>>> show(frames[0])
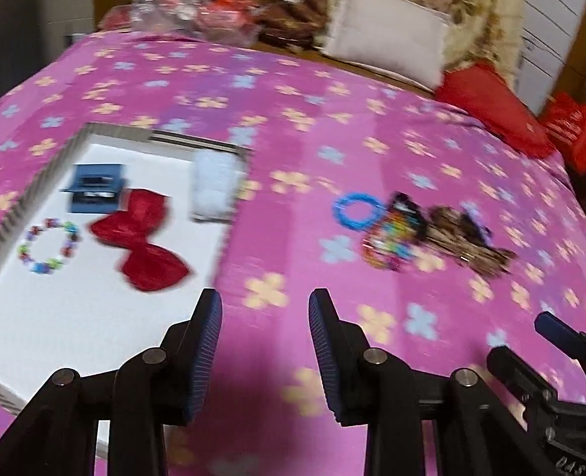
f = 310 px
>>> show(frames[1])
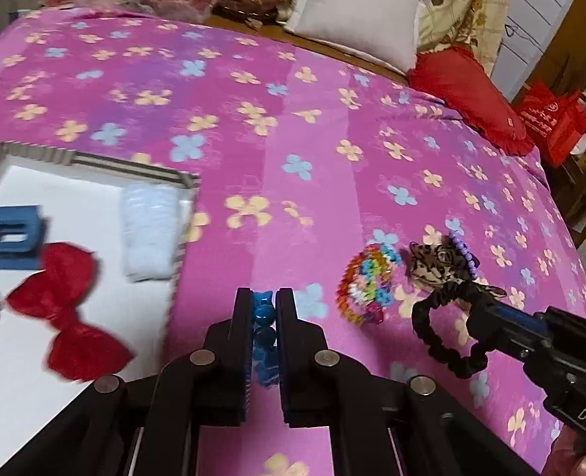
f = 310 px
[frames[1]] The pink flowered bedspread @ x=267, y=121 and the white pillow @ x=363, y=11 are 637 millimetres apart.
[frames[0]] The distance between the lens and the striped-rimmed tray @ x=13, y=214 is 219 millimetres.
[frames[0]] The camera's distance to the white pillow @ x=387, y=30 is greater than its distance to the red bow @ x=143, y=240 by 527 millimetres.
